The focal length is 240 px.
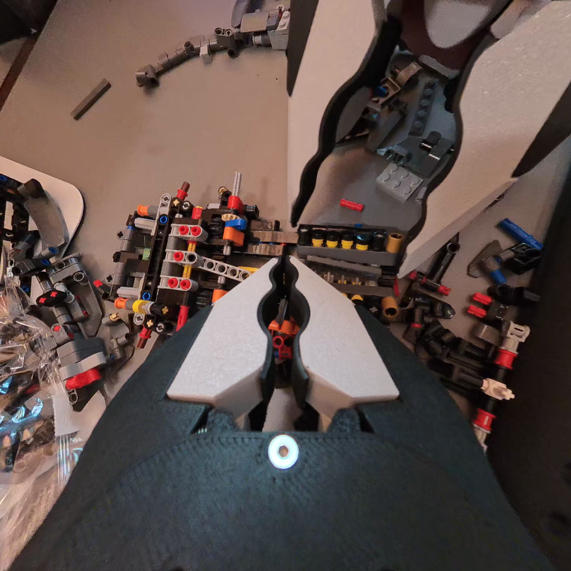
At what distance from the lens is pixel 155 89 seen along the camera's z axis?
0.712 ft

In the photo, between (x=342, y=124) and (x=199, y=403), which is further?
(x=342, y=124)

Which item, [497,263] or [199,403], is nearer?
[199,403]

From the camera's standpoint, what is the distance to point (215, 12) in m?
0.22

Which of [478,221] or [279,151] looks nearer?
[478,221]

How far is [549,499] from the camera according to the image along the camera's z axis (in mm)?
104

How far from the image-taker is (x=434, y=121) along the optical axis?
0.16m

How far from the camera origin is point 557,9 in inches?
2.38

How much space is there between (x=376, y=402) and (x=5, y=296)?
0.26 m

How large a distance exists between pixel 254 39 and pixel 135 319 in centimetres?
23.6

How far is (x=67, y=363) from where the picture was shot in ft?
0.53

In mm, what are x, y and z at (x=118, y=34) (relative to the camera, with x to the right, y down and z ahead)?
(-166, -250, 238)

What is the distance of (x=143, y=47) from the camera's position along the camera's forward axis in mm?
228

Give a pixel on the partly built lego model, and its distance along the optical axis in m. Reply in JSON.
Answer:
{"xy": [191, 259], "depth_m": 0.145}

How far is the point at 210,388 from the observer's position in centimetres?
6.5

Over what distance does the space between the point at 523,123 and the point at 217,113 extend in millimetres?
203

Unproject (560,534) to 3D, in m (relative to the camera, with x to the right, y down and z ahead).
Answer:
(0.117, 0.106, 0.102)

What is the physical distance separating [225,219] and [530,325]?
0.18 metres
